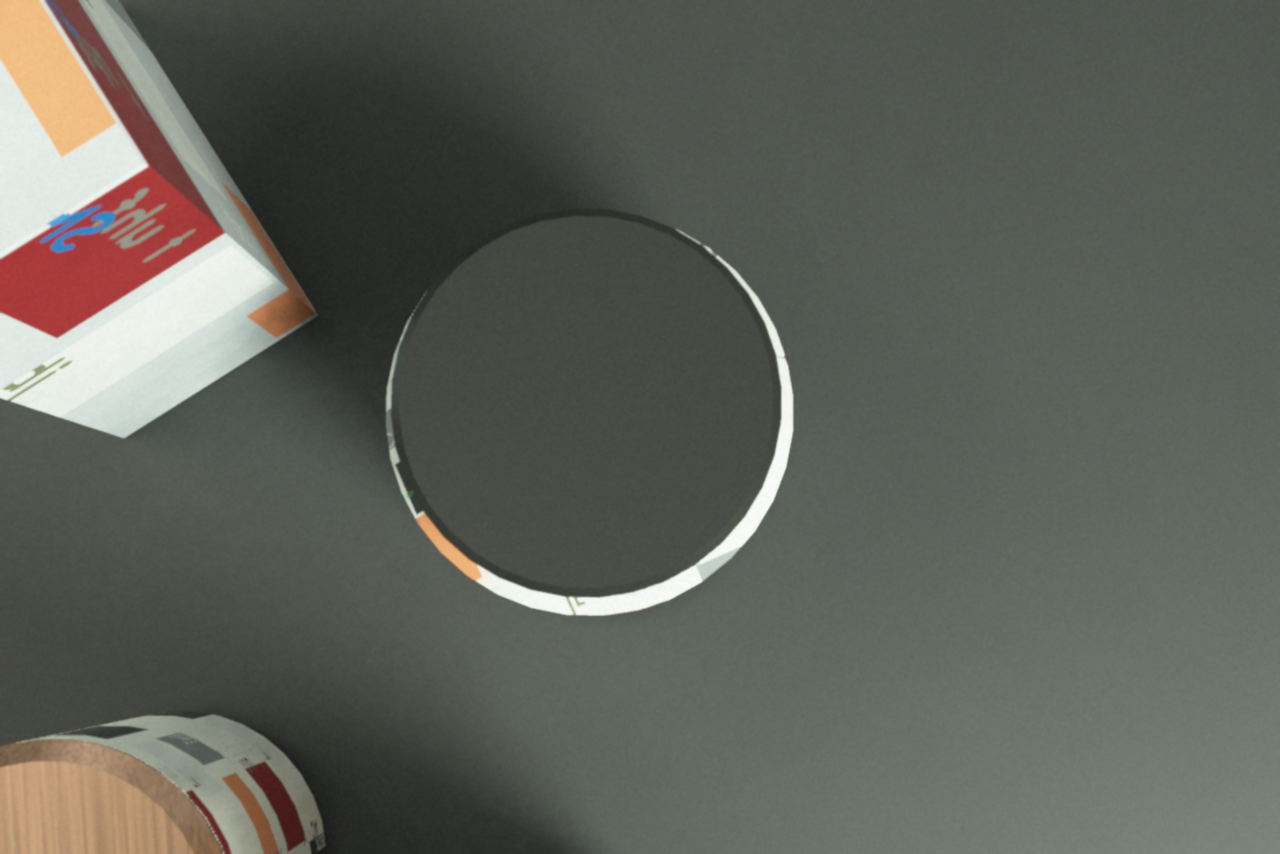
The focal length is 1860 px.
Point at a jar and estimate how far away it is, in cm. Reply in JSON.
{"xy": [589, 412], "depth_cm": 38.7}
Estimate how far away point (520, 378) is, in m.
0.387
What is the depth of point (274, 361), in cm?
48.4
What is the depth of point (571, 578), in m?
0.383
